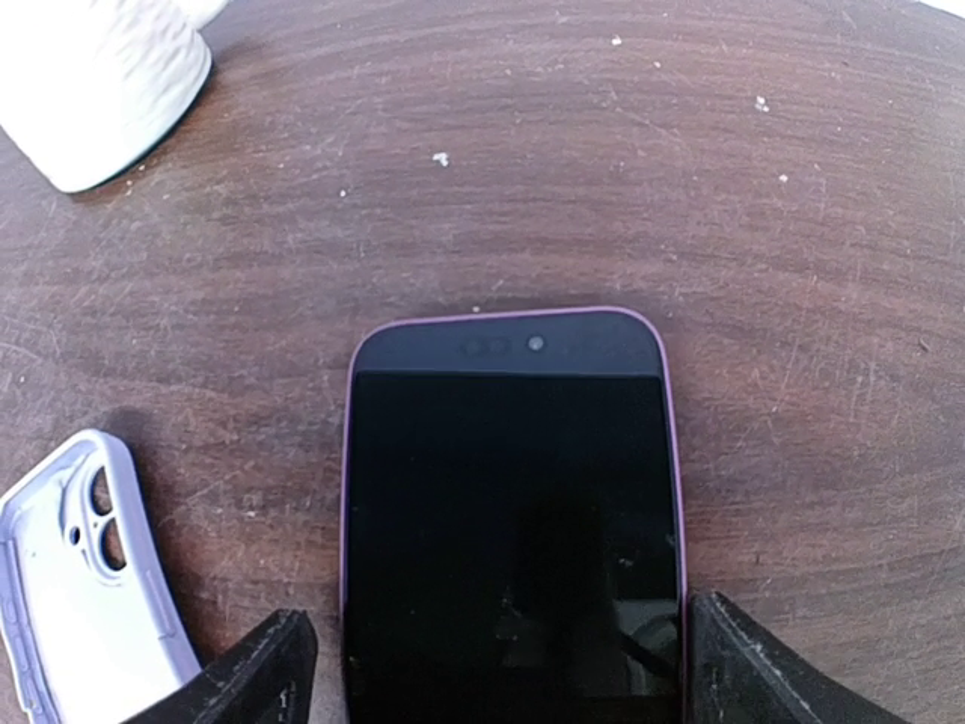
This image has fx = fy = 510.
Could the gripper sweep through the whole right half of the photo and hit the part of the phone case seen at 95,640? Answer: no
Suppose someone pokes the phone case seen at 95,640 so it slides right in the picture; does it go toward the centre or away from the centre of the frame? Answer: toward the centre
